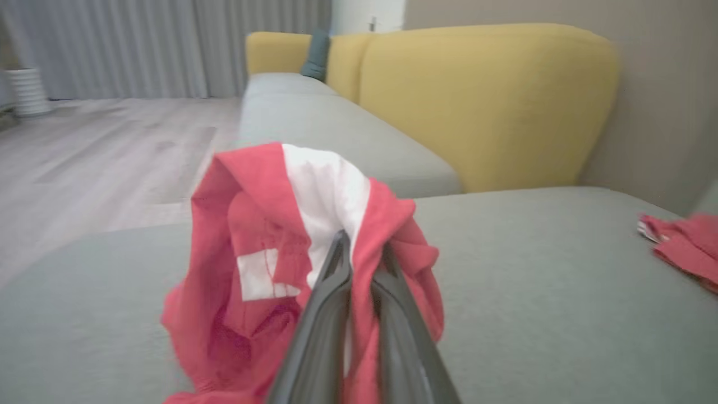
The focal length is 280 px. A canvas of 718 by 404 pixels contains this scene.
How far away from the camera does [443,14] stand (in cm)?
125.3

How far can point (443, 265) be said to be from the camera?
312mm

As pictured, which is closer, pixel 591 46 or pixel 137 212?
pixel 591 46

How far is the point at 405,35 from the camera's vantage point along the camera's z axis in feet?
3.58

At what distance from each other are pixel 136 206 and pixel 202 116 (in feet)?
5.45

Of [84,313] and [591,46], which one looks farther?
[591,46]

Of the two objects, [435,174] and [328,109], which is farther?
[328,109]

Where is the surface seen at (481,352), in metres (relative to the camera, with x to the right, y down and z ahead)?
(0.102, 0.115, 0.225)

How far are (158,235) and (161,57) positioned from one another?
3601 mm

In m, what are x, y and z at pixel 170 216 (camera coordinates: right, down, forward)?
(-0.718, 0.010, 1.025)

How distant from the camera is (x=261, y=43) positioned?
94.26 inches

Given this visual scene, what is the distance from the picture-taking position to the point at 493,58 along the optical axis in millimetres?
636

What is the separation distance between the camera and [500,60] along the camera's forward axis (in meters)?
0.62

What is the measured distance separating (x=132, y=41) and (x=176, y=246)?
373.1cm

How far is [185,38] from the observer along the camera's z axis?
9.382 feet

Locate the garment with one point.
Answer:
(258, 253)

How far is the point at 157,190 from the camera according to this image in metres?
1.20

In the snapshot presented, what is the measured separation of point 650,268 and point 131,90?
4172mm
